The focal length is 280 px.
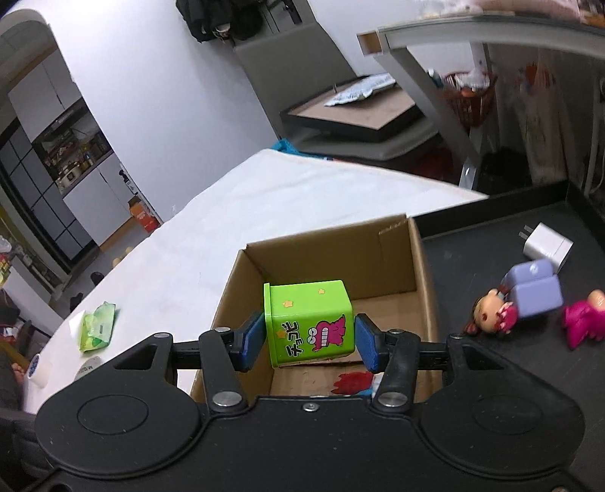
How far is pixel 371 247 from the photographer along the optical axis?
0.23 meters

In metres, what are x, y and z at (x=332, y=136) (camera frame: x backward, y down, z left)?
(-0.727, -0.306, -0.057)

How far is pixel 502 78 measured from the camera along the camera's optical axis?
1.602 feet

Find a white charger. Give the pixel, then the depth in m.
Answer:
(544,246), 0.205 m

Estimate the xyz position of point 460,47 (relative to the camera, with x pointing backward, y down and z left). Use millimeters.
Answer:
(-548, -558, -413)

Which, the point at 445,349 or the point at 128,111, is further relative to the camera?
the point at 128,111

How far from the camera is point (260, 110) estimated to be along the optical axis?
1.60m

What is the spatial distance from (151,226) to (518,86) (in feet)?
7.72

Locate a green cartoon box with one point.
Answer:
(308, 322)

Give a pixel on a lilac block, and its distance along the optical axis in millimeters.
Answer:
(533, 291), 168 millimeters

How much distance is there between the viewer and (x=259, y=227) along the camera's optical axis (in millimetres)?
465

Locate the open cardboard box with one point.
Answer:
[423, 280]

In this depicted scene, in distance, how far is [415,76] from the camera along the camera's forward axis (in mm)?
368

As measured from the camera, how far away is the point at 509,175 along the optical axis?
0.57m

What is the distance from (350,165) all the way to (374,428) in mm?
484

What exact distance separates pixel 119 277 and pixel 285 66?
80.6 cm

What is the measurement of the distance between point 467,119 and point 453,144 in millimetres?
74

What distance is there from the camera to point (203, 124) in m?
1.44

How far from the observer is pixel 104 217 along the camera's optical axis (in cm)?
219.0

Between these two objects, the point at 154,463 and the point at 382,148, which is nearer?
the point at 154,463

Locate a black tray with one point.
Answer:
(491, 242)

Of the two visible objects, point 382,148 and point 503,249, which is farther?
point 382,148
